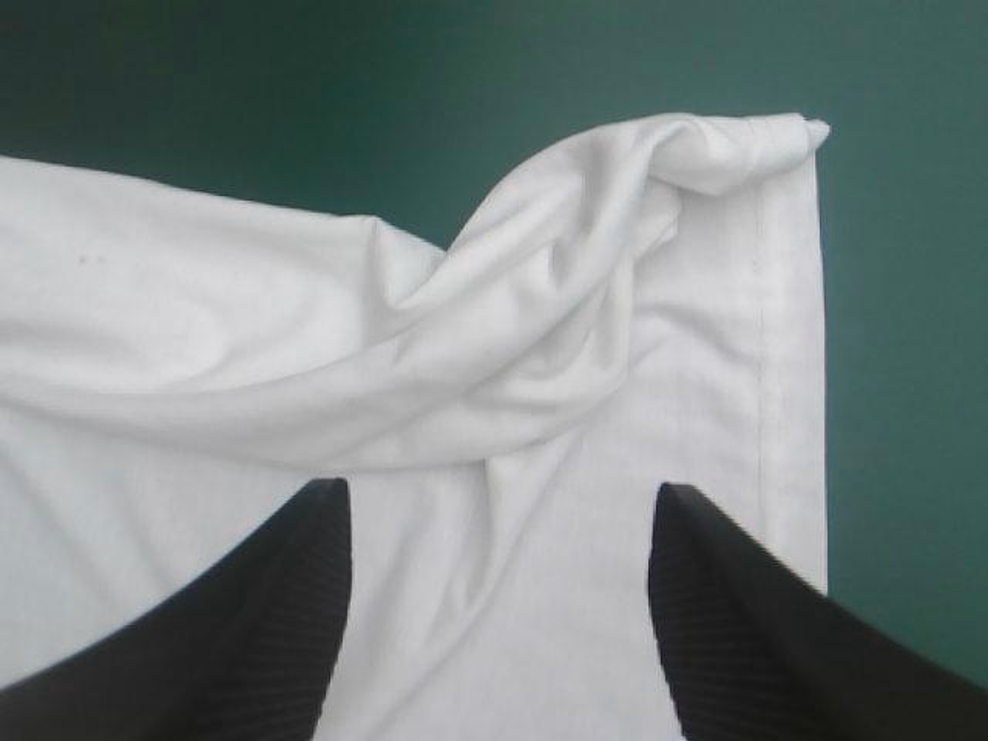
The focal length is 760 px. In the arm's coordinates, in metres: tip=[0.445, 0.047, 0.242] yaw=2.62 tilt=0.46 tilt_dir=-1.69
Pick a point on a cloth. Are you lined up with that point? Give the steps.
Cloth: pixel (612, 338)
Going straight down, the gripper lands at: (574, 447)
Offset right in the image ≈ 0.014 m
Offset up in the image ≈ 0.040 m
Image right, in the arm's axes = (cos(yaw), sin(yaw)) = (cos(2.62), sin(2.62)) = (-0.867, 0.498)
Image up, in the arm's axes = (-sin(yaw), cos(yaw)) = (-0.498, -0.867)
Move = offset right × image right + offset up × image up = 0.014 × (-0.867, 0.498) + 0.040 × (-0.498, -0.867) = (-0.032, -0.028) m
Goal = tip + move = (0.445, 0.047) + (-0.032, -0.028) = (0.413, 0.019) m
Length of the move = √((-0.032)² + (-0.028)²) = 0.043 m
Lined up (within 0.02 m)? 0.043 ≥ 0.02, so no
